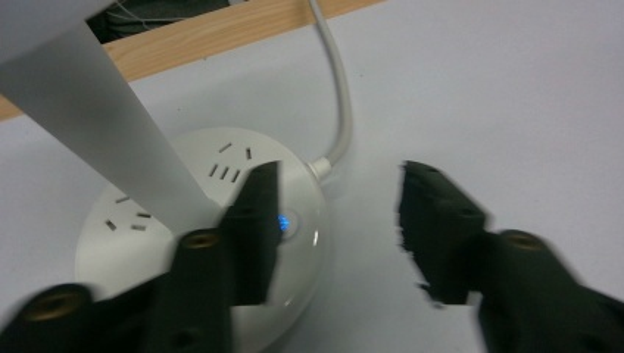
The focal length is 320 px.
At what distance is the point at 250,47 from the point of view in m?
0.254

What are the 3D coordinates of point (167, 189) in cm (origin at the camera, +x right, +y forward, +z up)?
(-5.0, 11.0, -0.4)

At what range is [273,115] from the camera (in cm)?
21.8

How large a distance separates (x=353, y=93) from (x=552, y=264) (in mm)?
177

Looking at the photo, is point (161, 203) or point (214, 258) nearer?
point (214, 258)

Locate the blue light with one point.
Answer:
(284, 221)

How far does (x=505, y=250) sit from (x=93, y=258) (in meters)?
0.159

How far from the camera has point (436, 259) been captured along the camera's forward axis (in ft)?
0.268

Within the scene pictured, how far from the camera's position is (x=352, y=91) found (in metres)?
0.224

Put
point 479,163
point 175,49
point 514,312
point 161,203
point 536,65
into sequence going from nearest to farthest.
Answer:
point 514,312, point 161,203, point 479,163, point 536,65, point 175,49

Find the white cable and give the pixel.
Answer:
[342,88]

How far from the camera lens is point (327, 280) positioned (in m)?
0.160

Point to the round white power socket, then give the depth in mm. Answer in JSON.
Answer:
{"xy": [305, 206], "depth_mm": 147}

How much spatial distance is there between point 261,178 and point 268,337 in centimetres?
7.2

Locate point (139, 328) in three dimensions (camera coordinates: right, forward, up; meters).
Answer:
(-0.035, 0.063, -0.030)

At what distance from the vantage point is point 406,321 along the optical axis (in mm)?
148

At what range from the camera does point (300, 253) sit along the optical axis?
13.6 cm

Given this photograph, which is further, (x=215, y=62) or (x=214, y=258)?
(x=215, y=62)

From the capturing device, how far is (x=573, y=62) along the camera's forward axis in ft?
0.725

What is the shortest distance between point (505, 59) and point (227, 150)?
0.673 ft
